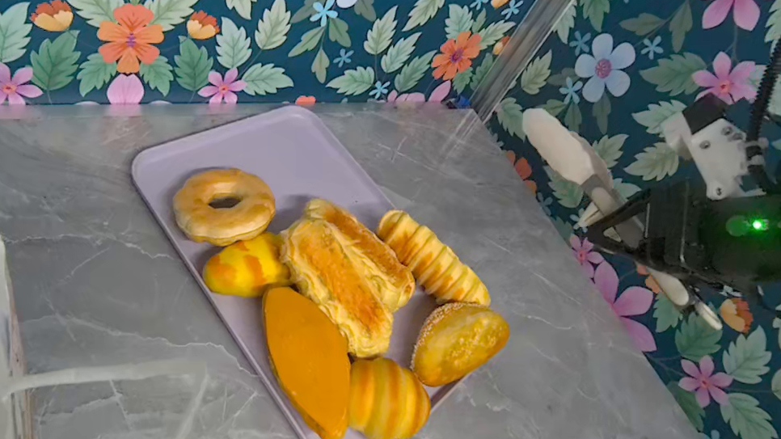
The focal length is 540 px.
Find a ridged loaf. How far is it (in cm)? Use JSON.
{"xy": [432, 261], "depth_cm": 57.9}
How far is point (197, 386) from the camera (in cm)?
47.2
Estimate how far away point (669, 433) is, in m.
0.62
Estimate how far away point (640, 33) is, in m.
0.73
